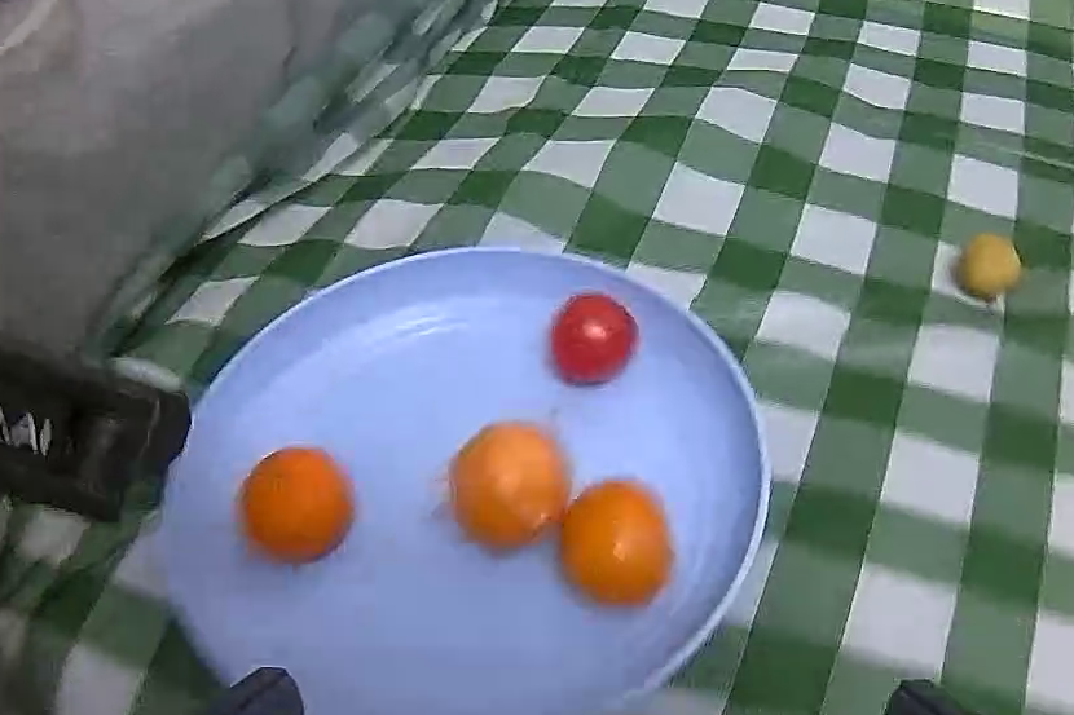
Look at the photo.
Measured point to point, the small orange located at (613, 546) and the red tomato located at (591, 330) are 8.7 centimeters apart.
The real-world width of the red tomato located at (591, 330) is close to 2.9 centimeters.
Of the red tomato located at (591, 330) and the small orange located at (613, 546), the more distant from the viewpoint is the red tomato.
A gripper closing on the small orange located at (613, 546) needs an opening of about 3.3 centimeters.
